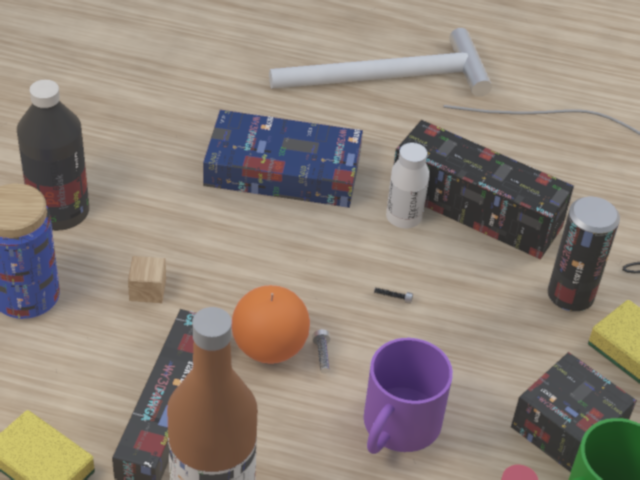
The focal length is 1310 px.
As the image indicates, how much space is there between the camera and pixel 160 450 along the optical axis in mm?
1246

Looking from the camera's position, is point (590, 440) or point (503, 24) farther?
point (503, 24)

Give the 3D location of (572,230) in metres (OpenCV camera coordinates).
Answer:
(0.263, -0.010, 1.365)

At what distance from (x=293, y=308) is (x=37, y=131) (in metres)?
0.334

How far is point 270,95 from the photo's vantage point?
5.475 ft

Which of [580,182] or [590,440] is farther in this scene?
[580,182]

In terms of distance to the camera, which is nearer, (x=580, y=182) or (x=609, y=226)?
(x=609, y=226)

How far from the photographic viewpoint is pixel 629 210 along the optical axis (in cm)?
156.1

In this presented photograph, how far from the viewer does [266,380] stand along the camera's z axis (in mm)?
1357

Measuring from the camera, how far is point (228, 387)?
1059mm

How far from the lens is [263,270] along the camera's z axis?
57.56 inches

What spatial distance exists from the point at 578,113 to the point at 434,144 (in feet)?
0.852

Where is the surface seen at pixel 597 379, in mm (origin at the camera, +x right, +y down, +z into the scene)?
(278, 140, 1315)

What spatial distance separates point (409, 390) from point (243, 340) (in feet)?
0.588

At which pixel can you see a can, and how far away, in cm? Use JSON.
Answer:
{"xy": [583, 253], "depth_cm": 137.4}

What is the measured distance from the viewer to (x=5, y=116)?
1.613 metres

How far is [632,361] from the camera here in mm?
1371

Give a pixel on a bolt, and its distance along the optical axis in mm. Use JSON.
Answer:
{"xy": [322, 343], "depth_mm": 1377}

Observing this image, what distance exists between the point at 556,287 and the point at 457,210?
158mm
